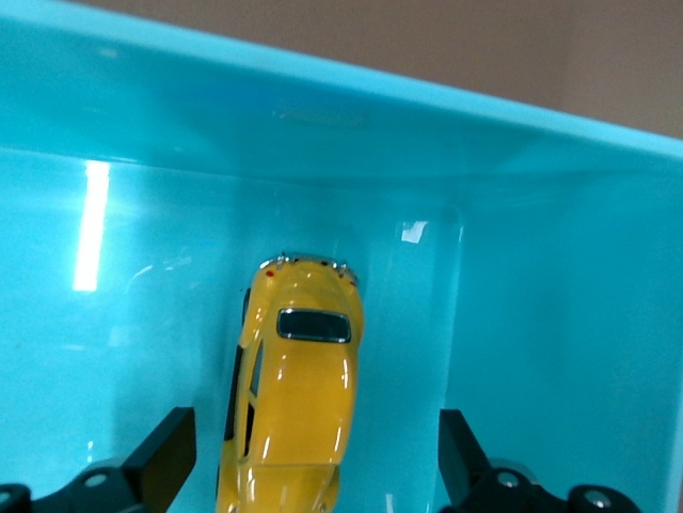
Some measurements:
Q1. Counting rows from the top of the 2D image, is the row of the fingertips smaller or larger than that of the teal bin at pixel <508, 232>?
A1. Larger.

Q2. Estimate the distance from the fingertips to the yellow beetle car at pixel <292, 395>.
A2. 0.033 m.

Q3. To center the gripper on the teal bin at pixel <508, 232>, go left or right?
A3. Right.

